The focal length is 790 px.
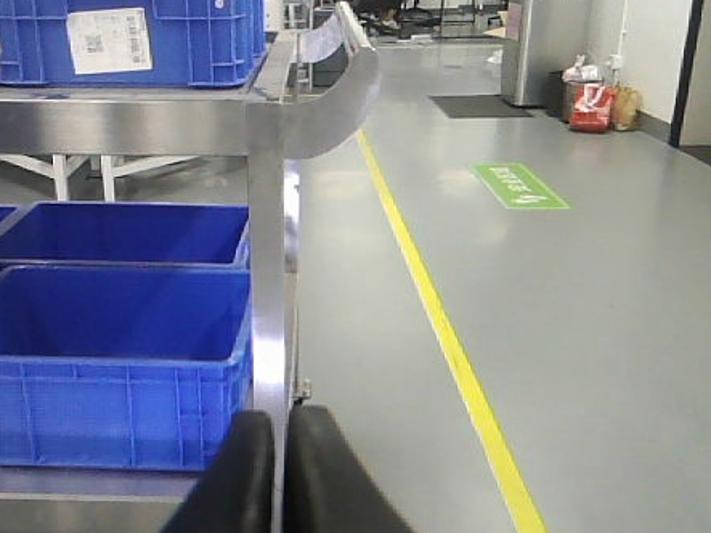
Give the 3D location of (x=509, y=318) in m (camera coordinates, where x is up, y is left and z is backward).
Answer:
(-0.153, -0.450, -2.371)

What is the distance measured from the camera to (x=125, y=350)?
1206 mm

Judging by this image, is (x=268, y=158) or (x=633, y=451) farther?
(x=633, y=451)

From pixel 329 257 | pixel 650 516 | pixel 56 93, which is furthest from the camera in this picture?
pixel 329 257

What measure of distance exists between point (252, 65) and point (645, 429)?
4.323ft

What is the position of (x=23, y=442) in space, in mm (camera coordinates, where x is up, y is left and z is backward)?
(-213, 401, -934)

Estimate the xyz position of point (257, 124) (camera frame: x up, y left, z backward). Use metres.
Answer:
(0.146, 0.100, -0.808)

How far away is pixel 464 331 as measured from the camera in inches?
89.73

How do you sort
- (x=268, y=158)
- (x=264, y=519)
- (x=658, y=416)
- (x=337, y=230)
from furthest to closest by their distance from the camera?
(x=337, y=230), (x=658, y=416), (x=268, y=158), (x=264, y=519)

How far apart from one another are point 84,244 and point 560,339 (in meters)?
1.390

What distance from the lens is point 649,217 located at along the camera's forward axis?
3.277m

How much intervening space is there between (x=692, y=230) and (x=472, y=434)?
174.6 centimetres

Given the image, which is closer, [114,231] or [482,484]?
[114,231]

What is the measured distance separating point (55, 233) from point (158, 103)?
26.38 inches

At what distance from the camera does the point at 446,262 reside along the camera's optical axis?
275.9 cm

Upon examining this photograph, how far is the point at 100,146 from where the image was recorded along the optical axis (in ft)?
2.649

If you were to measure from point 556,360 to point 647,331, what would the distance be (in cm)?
35.7

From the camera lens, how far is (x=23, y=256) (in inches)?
50.83

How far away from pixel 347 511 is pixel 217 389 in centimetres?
85.2

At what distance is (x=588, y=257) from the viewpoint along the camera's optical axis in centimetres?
285.7

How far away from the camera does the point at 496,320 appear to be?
2.356m

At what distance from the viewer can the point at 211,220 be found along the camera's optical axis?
1.391 metres

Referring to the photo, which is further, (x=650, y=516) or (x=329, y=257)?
(x=329, y=257)
